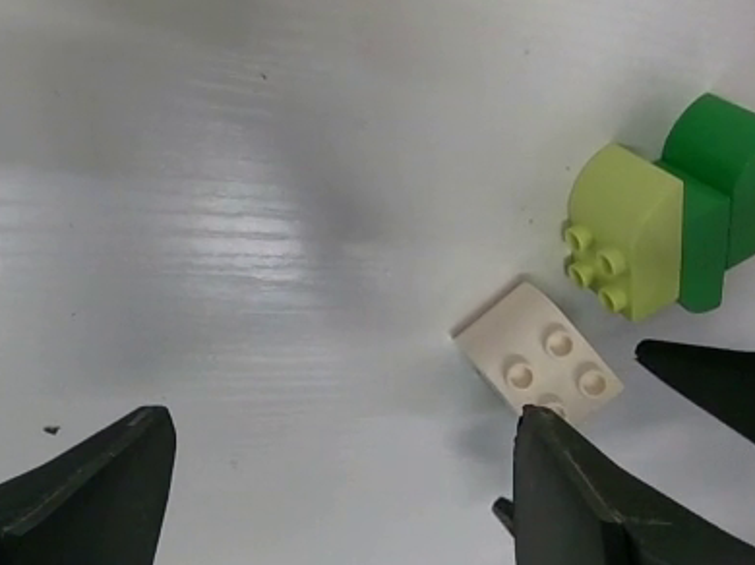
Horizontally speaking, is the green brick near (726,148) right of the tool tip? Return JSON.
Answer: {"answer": true}
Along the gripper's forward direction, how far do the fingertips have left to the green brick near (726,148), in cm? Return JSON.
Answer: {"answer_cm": 11.5}
